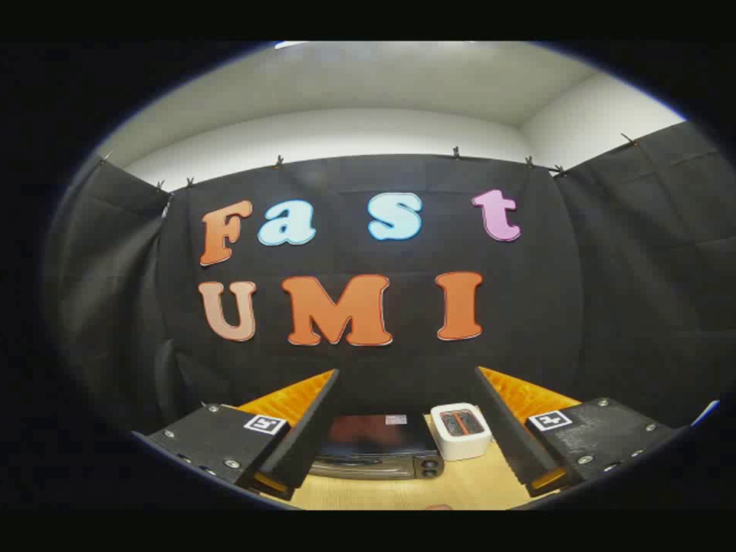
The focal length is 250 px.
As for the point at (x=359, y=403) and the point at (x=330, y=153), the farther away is the point at (x=330, y=153).
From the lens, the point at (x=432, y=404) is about 82.8 cm away.
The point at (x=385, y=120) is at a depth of 165.7 cm.
